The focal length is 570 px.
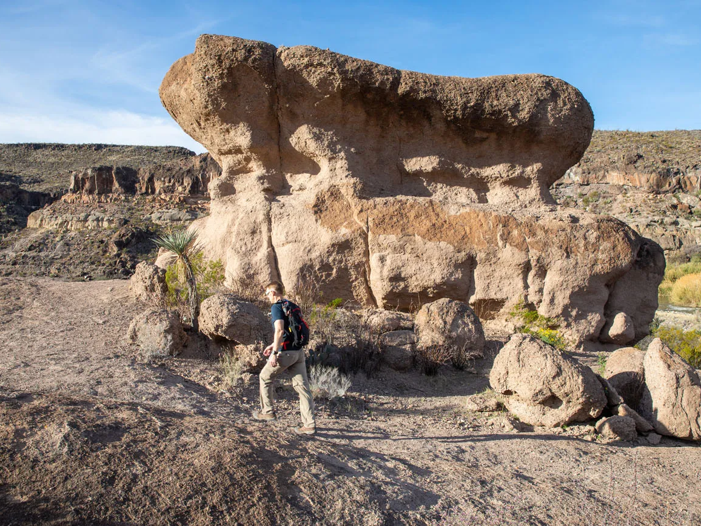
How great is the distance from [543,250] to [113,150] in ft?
170

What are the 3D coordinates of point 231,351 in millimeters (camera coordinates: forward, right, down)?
(6439, -1340, 1000)

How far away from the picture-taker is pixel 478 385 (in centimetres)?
678

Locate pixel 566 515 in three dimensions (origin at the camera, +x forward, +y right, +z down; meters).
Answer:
(3.41, 1.29, 1.50)

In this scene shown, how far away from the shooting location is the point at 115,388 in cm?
519

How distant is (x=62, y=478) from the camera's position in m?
2.74

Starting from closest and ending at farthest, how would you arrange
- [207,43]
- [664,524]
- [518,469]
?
[664,524], [518,469], [207,43]

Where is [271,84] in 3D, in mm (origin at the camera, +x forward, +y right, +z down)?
(8054, -1109, -2519)

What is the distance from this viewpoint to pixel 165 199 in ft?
121

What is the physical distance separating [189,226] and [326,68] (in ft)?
12.0

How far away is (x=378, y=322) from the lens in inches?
298

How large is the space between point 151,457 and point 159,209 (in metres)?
33.0

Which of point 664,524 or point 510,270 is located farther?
point 510,270

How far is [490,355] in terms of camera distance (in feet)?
24.7

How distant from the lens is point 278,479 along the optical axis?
3132 millimetres

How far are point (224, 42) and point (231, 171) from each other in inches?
78.3

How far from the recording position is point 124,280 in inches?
374

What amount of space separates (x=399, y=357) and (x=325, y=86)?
12.8 feet

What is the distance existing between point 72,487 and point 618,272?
7373 millimetres

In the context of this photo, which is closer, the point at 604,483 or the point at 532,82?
the point at 604,483

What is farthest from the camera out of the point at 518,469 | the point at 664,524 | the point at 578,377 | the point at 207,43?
the point at 207,43

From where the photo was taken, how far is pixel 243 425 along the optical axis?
4.15 meters

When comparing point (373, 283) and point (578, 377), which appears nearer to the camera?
point (578, 377)
